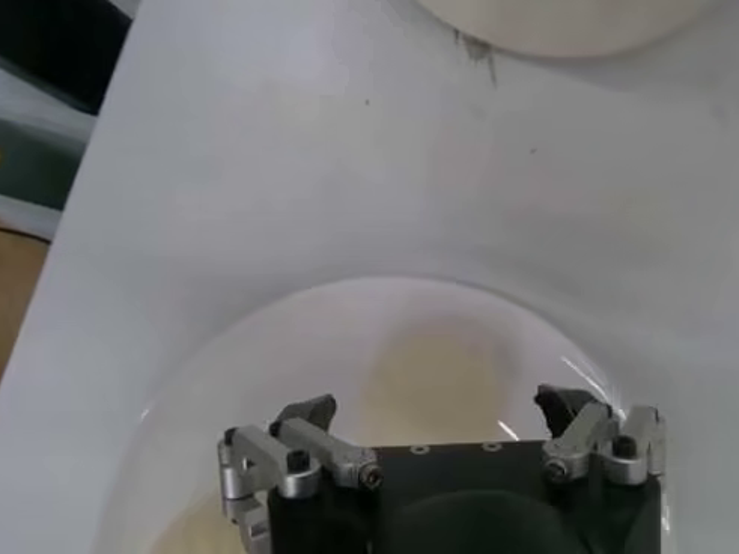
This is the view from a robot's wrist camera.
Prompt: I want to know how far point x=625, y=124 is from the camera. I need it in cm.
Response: 31.7 cm.

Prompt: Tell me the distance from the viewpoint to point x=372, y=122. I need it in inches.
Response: 12.5 in.

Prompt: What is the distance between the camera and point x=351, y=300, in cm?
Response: 28.3 cm.

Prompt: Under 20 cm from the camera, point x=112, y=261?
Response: No.

